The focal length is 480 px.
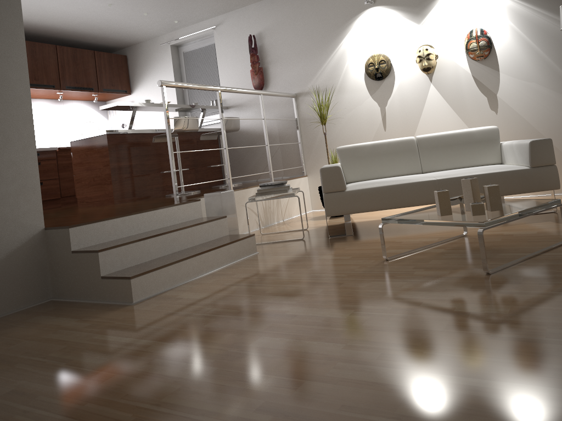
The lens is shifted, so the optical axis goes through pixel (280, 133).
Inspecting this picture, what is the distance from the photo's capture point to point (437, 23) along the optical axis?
516 cm

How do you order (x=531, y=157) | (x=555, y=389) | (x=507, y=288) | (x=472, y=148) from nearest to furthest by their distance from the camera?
(x=555, y=389) < (x=507, y=288) < (x=531, y=157) < (x=472, y=148)

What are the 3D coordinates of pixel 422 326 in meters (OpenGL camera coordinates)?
(0.52, -0.71, -1.77)

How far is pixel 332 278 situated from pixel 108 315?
1.19 metres

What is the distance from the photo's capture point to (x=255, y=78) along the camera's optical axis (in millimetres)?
6325

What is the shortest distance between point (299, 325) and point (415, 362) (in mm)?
580

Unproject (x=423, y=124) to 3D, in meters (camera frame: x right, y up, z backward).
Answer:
(1.56, 0.10, -5.26)

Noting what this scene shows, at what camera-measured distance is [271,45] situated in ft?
20.6

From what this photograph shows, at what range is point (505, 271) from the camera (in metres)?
2.33

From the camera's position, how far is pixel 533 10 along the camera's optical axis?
4.68m

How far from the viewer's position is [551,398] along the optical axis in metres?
1.19

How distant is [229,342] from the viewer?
187 centimetres

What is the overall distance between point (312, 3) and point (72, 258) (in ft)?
13.7

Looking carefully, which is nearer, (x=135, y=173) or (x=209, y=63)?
(x=135, y=173)

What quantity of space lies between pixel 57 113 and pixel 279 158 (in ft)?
11.6

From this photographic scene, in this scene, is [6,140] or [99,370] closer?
[99,370]

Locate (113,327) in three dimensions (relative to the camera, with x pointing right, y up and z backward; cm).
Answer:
(-79, -91, -226)

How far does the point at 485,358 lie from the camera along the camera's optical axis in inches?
57.1

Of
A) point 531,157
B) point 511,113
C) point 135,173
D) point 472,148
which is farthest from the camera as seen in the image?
point 135,173

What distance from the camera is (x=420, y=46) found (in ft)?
17.3

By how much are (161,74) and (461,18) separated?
4.37 meters

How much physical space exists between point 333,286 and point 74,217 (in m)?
2.21

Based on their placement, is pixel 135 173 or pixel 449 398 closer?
pixel 449 398
